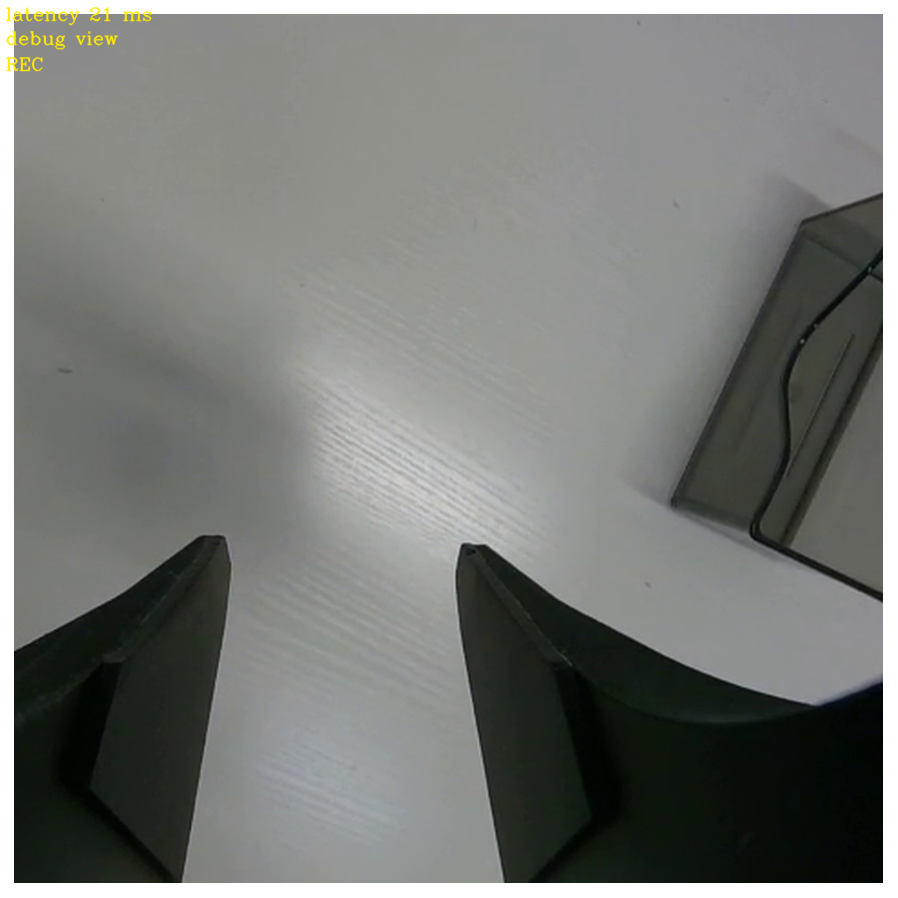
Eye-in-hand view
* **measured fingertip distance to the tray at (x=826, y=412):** 316 millimetres
